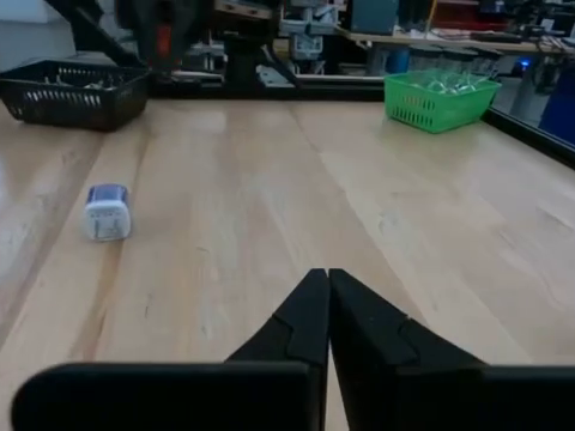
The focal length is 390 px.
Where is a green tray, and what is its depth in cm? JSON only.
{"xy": [423, 108], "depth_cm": 52.9}
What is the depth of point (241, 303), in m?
0.24
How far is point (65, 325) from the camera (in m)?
0.22
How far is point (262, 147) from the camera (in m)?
0.45
